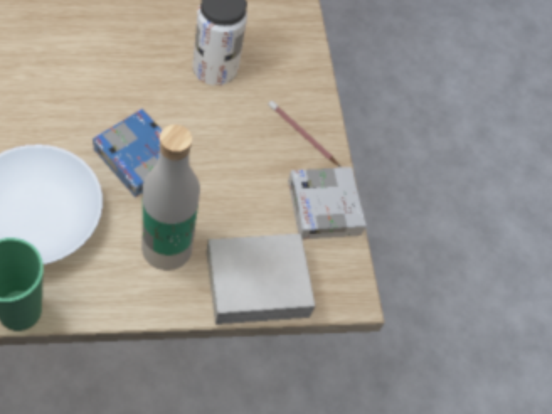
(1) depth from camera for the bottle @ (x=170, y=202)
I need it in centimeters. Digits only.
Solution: 83.7
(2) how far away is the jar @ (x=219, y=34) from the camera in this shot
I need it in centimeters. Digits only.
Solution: 101.3
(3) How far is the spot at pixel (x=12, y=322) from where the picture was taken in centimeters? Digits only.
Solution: 86.9
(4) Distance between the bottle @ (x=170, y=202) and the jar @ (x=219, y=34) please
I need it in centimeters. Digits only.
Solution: 27.5
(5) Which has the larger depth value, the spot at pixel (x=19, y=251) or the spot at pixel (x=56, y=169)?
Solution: spot at pixel (x=56, y=169)
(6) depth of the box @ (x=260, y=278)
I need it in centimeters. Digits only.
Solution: 93.9
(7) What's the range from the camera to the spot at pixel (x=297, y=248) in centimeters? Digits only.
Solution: 96.5
